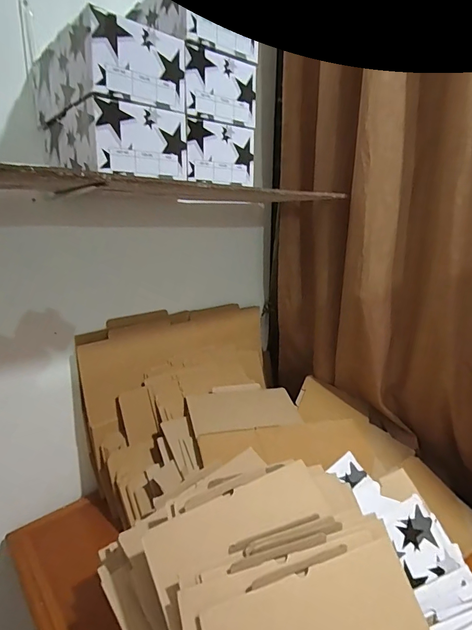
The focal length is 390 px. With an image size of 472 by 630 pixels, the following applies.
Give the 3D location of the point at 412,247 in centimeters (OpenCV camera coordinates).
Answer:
(37.9, -14.6, 85.1)

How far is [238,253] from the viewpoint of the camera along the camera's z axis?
42.77 inches

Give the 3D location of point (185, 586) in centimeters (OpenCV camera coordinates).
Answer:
(-6.4, 34.1, 49.1)

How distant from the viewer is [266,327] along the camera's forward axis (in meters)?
1.23

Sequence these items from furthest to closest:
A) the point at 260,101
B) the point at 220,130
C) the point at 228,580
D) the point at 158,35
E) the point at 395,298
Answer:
the point at 260,101 → the point at 395,298 → the point at 220,130 → the point at 158,35 → the point at 228,580

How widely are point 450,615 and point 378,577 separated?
115 mm

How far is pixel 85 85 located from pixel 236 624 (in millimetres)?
710

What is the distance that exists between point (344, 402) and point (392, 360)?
6.50 inches

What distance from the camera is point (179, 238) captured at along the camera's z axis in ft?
3.15

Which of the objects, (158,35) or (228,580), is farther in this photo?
(158,35)

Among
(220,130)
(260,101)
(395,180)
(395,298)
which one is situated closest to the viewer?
(220,130)

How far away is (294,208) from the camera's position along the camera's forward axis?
1.02m

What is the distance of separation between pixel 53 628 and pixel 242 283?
0.83 meters

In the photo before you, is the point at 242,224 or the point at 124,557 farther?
the point at 242,224

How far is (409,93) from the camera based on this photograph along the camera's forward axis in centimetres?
76.1

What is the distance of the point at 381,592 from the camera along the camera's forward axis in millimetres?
508

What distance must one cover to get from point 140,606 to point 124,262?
0.65m

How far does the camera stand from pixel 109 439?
0.88 m

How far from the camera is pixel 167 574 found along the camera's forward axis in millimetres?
522

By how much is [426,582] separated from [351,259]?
0.61 meters

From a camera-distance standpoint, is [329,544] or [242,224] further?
[242,224]

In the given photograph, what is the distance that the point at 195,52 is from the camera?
604 mm

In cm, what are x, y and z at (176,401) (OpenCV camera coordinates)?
(-14.4, 21.1, 95.5)
